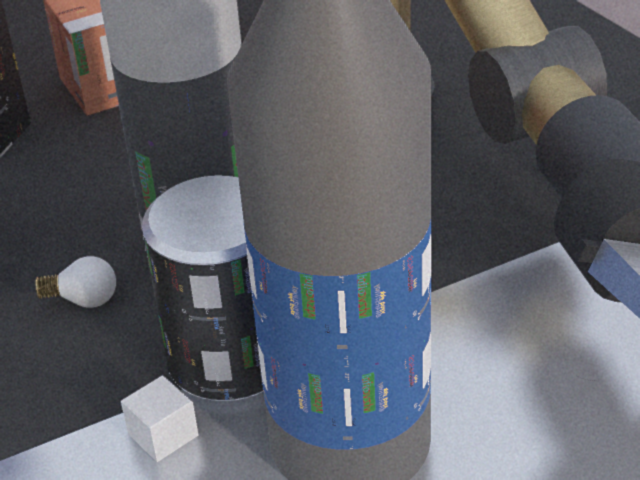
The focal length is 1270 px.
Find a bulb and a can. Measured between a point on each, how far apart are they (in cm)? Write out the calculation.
Bulb: pixel (81, 283), depth ≈ 76.9 cm
Can: pixel (204, 288), depth ≈ 66.1 cm
Difference in the image plane ≈ 8.4 cm
Depth difference = 76.9 − 66.1 = 10.8 cm
Total distance = √(difference in the image plane² + depth difference²) = √(8.4² + 10.8²) = 13.7 cm
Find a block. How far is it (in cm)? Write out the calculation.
Position in the image: (160, 418)
Opposite edges: (141, 389), (179, 447)
Apparent size = √((179 − 141)² + (447 − 389)²) = 69 px
Physical size ≈ 3.8 cm
Depth = focal length × physical size ÷ apparent size = 1270 × 3.8 ÷ 69 = 69.9 cm
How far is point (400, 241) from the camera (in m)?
0.563
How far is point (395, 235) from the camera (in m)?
0.559
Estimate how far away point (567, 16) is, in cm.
103.3
